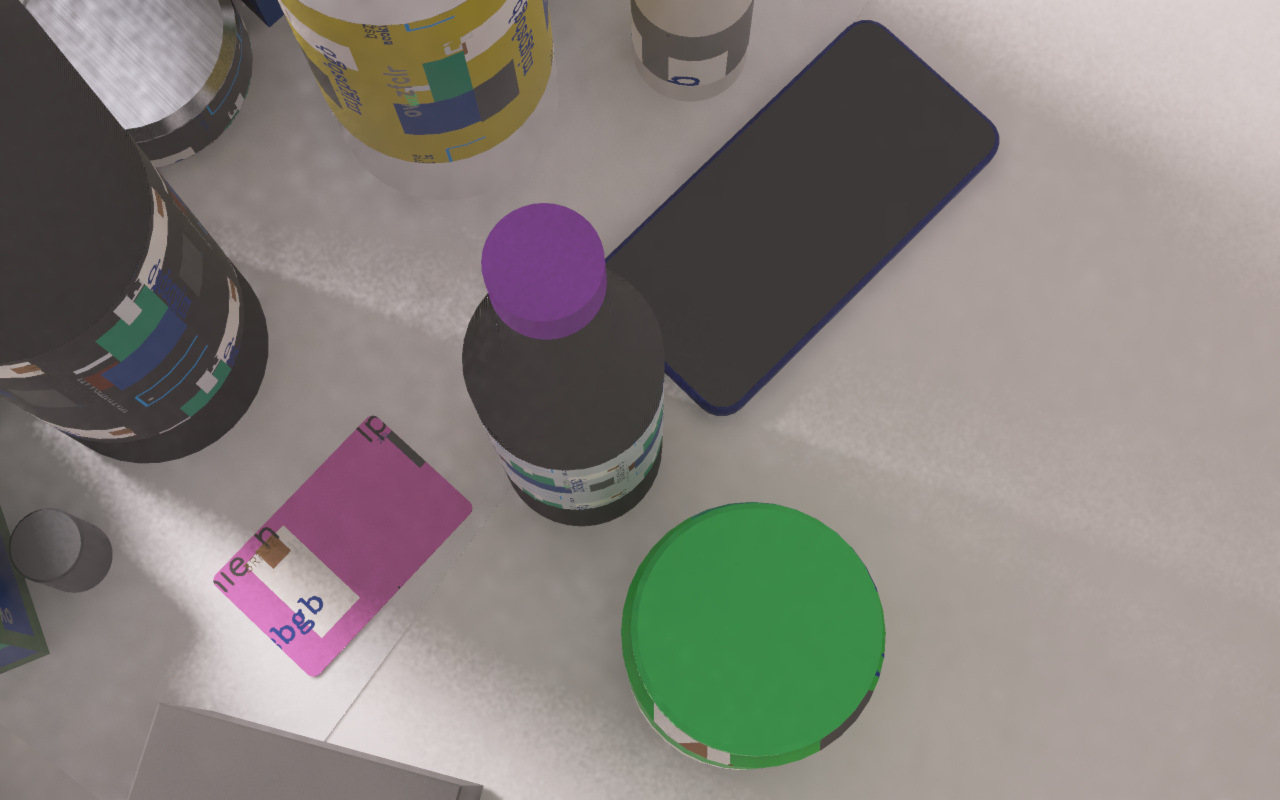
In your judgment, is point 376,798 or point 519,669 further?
point 519,669

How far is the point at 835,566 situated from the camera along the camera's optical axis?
51.1cm

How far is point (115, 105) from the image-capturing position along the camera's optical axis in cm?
62.7

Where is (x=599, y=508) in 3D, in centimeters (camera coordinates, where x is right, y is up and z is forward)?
(-1.4, -3.8, 59.2)

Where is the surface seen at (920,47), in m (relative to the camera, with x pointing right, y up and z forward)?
(0.111, 0.140, 0.668)

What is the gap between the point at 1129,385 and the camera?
63.7 cm

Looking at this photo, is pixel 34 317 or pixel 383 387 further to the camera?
pixel 383 387

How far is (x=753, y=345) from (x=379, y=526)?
15.5 centimetres

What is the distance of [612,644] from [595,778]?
0.158 feet

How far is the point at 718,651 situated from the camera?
19.89 inches

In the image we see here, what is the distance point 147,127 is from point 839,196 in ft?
0.857

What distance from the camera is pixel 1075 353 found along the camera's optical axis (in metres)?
0.640

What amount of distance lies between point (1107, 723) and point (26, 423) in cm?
41.6

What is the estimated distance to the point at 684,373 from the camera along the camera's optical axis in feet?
2.069

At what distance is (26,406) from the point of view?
0.545m

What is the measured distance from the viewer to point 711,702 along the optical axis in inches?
19.76

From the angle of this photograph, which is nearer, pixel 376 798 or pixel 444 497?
pixel 376 798
